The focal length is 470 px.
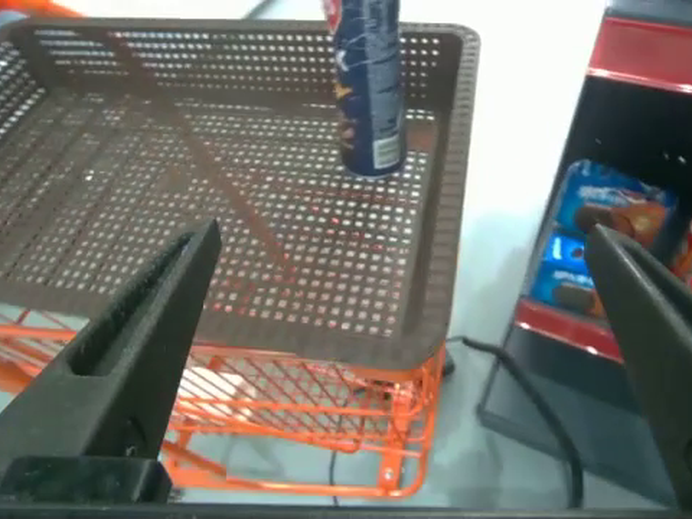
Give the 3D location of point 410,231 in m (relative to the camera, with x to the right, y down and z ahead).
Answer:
(0.057, -0.024, 0.415)

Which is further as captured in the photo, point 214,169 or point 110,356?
point 214,169

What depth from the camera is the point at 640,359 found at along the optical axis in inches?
3.83

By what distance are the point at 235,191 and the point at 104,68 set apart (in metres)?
0.243

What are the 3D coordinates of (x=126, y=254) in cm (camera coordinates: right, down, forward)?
(-19.9, -0.4, 43.1)

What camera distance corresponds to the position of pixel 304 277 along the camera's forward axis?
40.1 cm

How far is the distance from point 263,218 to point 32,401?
374 mm

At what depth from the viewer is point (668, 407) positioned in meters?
0.087

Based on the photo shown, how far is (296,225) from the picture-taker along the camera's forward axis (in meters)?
0.432

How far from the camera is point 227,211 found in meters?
0.451

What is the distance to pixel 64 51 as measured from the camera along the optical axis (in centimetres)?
54.5

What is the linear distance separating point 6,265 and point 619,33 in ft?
1.787

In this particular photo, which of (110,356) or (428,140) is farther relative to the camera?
(428,140)

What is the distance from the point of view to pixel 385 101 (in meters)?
0.397

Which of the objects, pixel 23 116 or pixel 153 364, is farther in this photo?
pixel 23 116

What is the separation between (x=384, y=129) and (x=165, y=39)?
0.267m

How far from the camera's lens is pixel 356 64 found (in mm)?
366
